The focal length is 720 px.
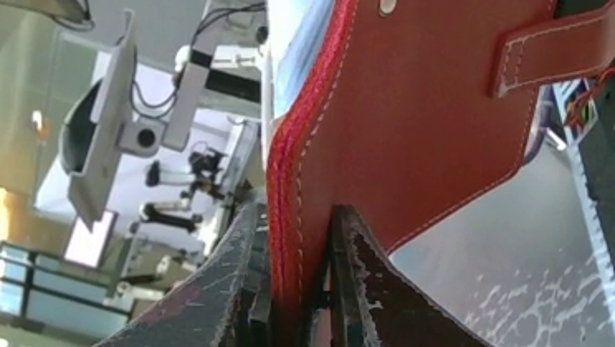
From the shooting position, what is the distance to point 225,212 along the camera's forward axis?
321.9 cm

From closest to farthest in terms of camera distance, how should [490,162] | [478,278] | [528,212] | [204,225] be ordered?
[490,162] < [528,212] < [478,278] < [204,225]

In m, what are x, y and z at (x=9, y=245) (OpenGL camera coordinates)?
(-1.974, -0.469, -4.825)

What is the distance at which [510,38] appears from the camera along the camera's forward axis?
0.184m

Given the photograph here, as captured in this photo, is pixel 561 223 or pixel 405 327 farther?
pixel 561 223

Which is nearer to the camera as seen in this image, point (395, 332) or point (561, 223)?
point (395, 332)

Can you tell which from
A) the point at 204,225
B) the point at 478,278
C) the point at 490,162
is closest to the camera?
the point at 490,162

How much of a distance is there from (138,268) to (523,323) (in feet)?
10.785

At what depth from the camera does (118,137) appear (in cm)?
81.7

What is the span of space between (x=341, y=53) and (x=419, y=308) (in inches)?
2.29

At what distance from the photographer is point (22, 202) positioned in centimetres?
480.2

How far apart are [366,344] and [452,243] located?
67.3 cm

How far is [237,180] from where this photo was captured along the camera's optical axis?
11.303 feet

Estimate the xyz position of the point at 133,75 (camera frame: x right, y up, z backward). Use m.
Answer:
(-0.205, 0.117, -0.844)

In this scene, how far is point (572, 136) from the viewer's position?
557 mm

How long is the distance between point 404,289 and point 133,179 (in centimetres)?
357.5

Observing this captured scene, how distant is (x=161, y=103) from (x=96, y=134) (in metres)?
0.250

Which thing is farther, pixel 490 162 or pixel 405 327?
pixel 490 162

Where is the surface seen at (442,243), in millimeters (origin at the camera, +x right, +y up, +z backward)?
(143, -73, -763)

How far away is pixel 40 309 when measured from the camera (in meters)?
4.977

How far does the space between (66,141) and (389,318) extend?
2.151 feet

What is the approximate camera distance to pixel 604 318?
461 millimetres

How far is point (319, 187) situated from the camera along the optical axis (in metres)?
0.137
